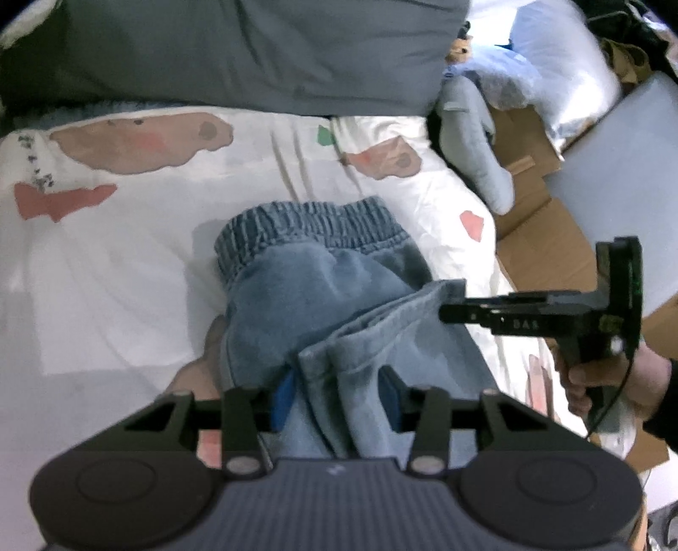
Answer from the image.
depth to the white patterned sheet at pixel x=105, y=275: 164 millimetres
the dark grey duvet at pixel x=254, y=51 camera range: 305 millimetres
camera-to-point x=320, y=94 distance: 413 millimetres
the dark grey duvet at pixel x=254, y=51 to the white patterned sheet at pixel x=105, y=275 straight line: 332 millimetres
